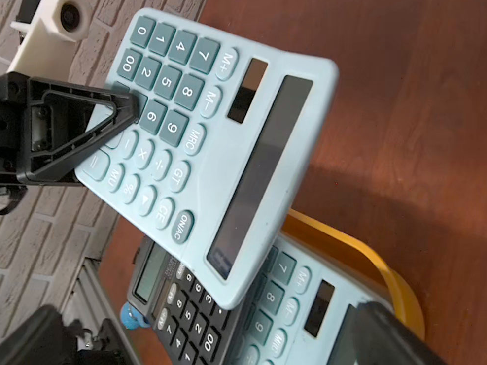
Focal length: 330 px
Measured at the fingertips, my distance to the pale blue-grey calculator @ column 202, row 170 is 9 centimeters.
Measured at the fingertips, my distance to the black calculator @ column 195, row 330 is 18 centimeters.
